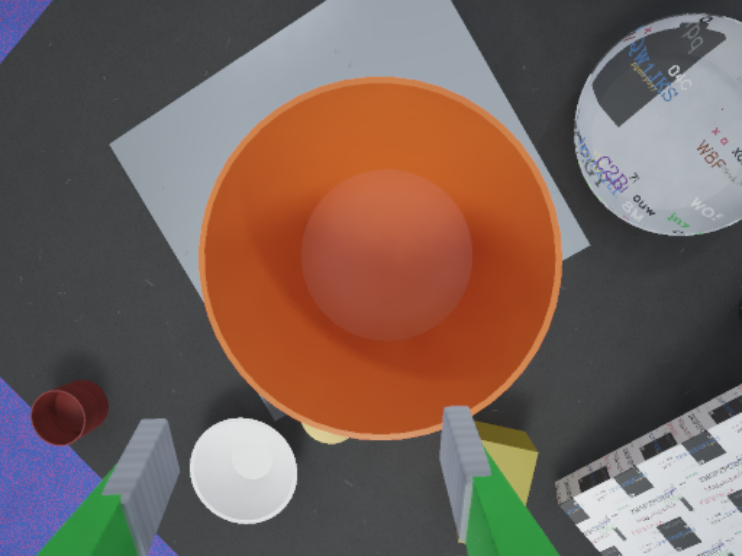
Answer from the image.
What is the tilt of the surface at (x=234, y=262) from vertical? ~5°.
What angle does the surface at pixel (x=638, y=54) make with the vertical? ~54°.
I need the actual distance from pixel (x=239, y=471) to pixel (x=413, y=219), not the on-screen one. ~25.1 centimetres.
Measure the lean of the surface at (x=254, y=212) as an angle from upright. ~8°.
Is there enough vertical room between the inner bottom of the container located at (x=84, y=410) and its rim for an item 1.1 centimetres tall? Yes.
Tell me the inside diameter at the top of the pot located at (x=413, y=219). ~17.8 centimetres.
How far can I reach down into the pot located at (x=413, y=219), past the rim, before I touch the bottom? ~12.5 centimetres.
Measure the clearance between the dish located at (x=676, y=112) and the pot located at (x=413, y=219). ~7.2 centimetres.
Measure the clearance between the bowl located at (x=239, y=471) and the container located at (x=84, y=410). ~8.7 centimetres.
